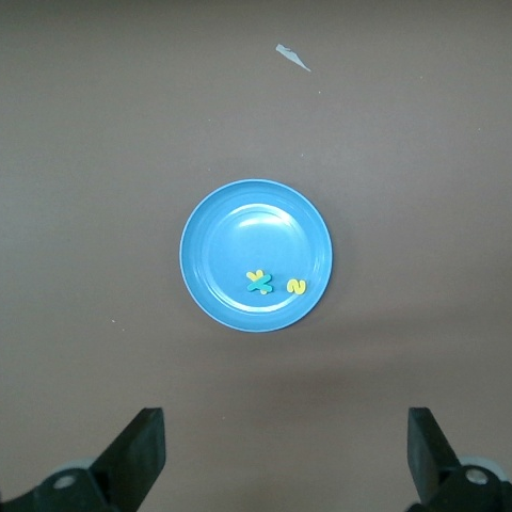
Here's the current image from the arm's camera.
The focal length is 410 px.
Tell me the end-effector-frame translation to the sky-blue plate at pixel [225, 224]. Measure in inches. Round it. 4 in to the left / 3 in up / 15 in forward
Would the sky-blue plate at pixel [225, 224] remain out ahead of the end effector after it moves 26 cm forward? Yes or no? yes
